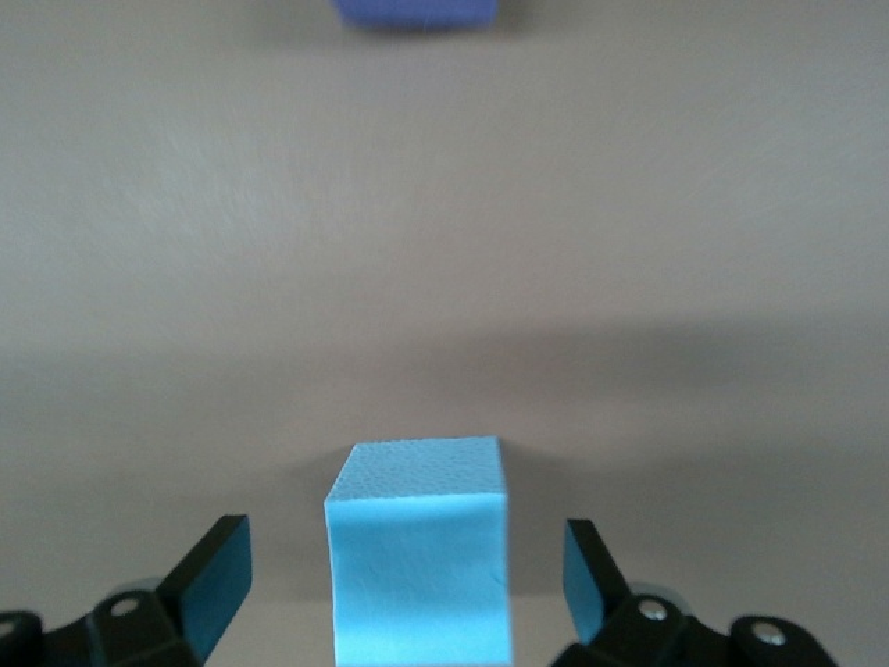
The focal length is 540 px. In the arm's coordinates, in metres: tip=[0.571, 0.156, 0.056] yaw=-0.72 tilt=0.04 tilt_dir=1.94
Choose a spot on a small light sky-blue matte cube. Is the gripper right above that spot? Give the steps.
Small light sky-blue matte cube: at (418, 549)
Where the gripper would land: (412, 531)
Gap right in the picture ≈ 0.002 m
Gap up in the picture ≈ -0.002 m
Picture right, in the arm's axes = (cos(yaw), sin(yaw)) = (cos(-0.72), sin(-0.72)) = (0.752, -0.659)
Picture up, in the arm's axes = (-sin(yaw), cos(yaw)) = (0.659, 0.752)
Move = gap right · picture right + gap up · picture up = 0.002 · (0.752, -0.659) + (-0.002) · (0.659, 0.752) = (0.000, -0.003) m
Target = tip + move = (0.571, 0.156) + (0.000, -0.003) = (0.571, 0.153) m
Distance to move = √(0.000² + (-0.003)²) = 0.003 m
Lined up (within 0.02 m)? 0.003 < 0.02, so yes
